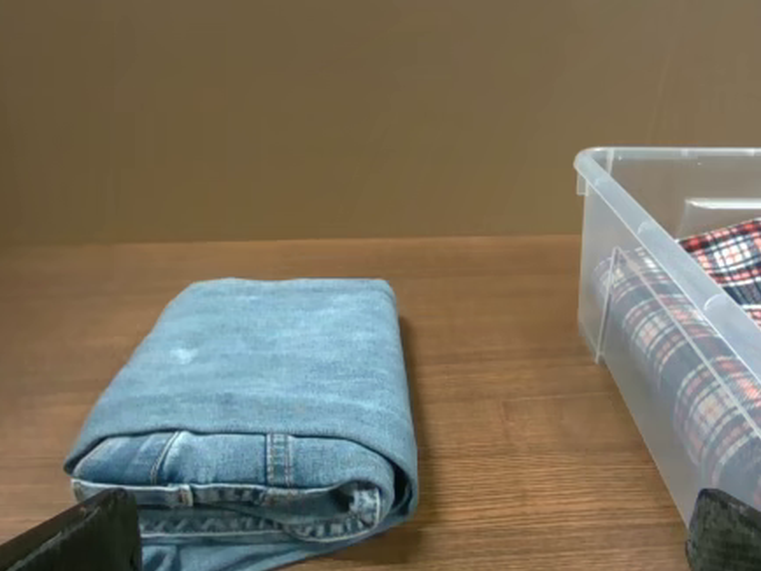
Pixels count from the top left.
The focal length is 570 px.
What's the distance from the claw tips to the cloth located at (248, 430)?

20.5 centimeters

